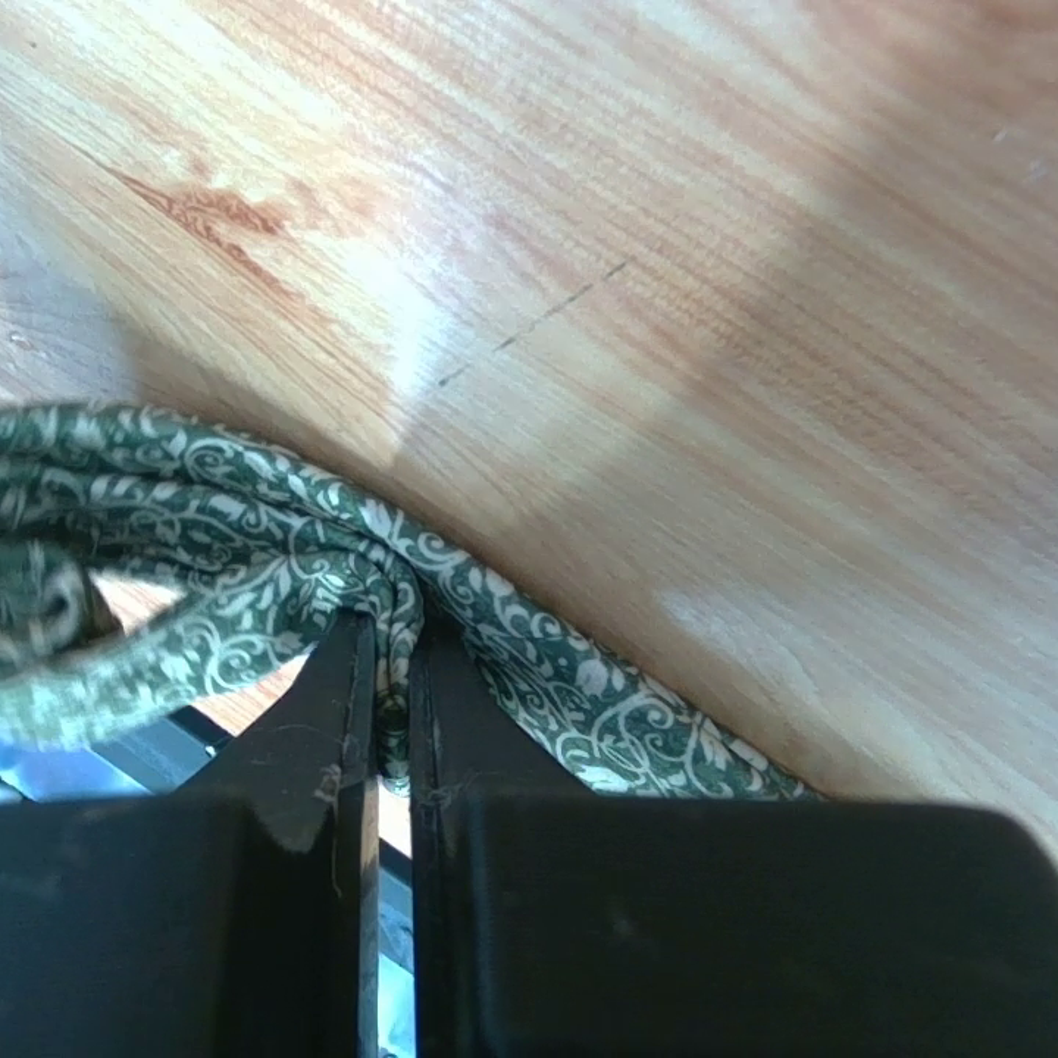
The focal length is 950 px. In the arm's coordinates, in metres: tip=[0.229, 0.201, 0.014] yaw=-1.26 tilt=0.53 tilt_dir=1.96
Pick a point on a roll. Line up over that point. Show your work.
Roll: pixel (391, 641)
Going straight down, the gripper lands at: (421, 605)
Error right in the picture ≈ 0.004 m
Error up in the picture ≈ 0.016 m, after correcting for the viewing angle (in raw pixels, the point is below the landing spot)
Picture right, in the arm's axes = (cos(yaw), sin(yaw)) = (cos(-1.26), sin(-1.26)) = (0.306, -0.952)
Picture up, in the arm's axes = (-sin(yaw), cos(yaw)) = (0.952, 0.306)
Move = error right * picture right + error up * picture up = 0.004 * (0.306, -0.952) + 0.016 * (0.952, 0.306) = (0.016, 0.001) m
Target = tip + move = (0.229, 0.201) + (0.016, 0.001) = (0.245, 0.202) m
Distance to move = sqrt(0.016^2 + 0.001^2) = 0.016 m
Lined up to begin with (within 0.02 m)? 0.016 < 0.02, so yes
